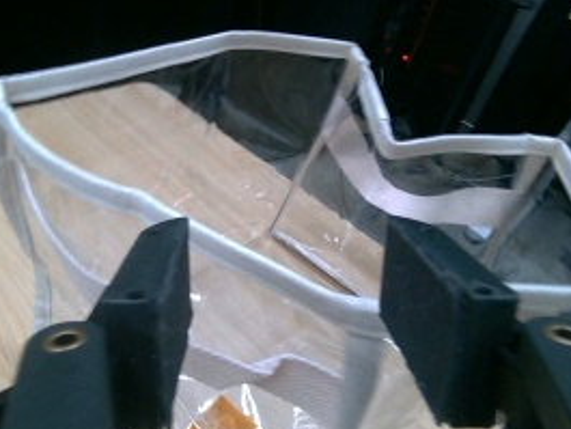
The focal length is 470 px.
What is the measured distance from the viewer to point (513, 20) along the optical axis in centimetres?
183.0

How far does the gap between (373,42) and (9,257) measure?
5.901 feet

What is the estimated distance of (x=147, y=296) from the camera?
0.070 meters

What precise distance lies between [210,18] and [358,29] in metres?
0.481

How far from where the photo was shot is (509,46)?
6.123 feet

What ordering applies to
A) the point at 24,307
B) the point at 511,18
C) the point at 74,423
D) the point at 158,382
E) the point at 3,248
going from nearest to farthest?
the point at 74,423
the point at 158,382
the point at 24,307
the point at 3,248
the point at 511,18

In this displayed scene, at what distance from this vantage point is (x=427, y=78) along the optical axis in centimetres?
201.1

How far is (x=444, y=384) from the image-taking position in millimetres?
76

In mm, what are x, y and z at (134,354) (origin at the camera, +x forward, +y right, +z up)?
(69, -23, -21)

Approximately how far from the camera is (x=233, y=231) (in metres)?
0.450

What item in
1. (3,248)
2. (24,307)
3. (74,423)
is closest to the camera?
(74,423)

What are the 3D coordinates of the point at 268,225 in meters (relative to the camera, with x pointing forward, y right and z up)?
(0.469, -0.018, -0.011)

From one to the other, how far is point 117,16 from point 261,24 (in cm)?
46.7

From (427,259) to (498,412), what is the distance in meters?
0.026

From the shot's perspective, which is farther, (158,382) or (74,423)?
(158,382)

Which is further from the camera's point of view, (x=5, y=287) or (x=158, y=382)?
(x=5, y=287)

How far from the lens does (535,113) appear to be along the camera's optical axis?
6.178 feet

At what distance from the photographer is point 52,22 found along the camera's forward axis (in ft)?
4.212

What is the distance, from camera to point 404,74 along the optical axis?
2.052 metres

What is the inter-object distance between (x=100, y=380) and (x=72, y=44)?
1544 mm

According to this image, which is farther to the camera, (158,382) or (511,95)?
(511,95)

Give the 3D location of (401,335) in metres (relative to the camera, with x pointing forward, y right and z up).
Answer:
(0.093, 0.022, -0.024)
